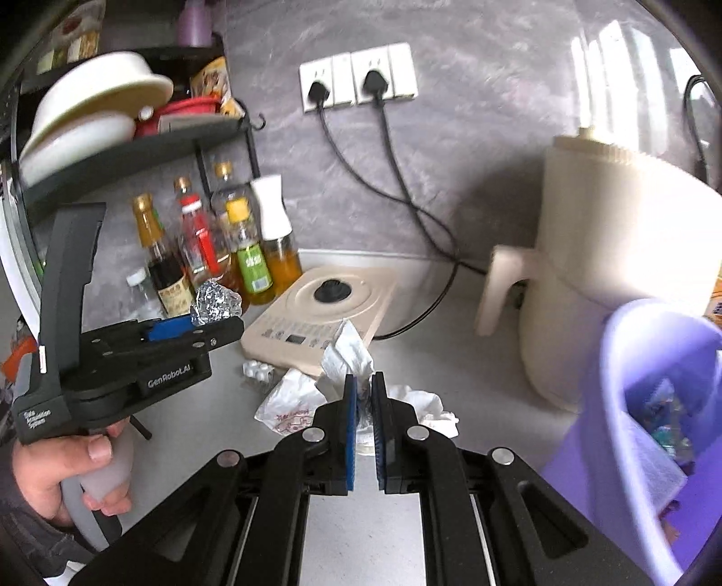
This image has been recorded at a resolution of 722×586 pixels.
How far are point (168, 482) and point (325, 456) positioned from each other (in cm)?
27.3

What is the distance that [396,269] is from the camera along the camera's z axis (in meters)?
0.450

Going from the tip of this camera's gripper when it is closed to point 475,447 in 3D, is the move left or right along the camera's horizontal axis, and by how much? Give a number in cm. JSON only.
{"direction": "right", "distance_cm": 10.4}

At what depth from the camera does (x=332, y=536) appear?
0.166 meters

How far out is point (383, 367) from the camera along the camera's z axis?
320 millimetres

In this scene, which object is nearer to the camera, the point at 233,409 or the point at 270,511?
the point at 270,511

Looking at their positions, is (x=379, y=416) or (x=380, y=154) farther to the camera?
(x=380, y=154)

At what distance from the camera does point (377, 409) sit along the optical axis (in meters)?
0.094

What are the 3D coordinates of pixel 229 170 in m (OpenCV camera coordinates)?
(-0.223, -0.236, 0.390)

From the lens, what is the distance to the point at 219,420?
0.272m

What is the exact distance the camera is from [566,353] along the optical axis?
196 mm

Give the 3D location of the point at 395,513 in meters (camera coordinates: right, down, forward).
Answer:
(0.028, 0.166, 0.180)

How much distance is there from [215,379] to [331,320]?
0.179 m

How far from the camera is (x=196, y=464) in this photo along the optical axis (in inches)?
8.72

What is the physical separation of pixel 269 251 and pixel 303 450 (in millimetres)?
421

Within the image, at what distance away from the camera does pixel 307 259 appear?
19.99 inches

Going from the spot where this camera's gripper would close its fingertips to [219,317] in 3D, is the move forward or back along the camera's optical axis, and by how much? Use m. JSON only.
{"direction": "forward", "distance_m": 0.056}

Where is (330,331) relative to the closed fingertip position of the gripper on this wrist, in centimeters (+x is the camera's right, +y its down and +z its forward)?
(-3.8, -0.9, 21.4)

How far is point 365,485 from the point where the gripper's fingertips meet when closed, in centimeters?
13.8

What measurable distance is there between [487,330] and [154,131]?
1.605 feet

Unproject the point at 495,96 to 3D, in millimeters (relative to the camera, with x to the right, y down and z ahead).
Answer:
(177, -281, 252)

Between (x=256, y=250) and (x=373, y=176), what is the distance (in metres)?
0.219

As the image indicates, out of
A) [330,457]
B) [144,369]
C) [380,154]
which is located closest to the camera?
[330,457]

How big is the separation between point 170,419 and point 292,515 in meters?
0.333

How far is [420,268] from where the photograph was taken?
1.426 ft

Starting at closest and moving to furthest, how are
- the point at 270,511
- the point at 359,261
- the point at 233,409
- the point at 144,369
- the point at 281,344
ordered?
1. the point at 270,511
2. the point at 144,369
3. the point at 233,409
4. the point at 281,344
5. the point at 359,261

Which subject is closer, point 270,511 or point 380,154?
point 270,511
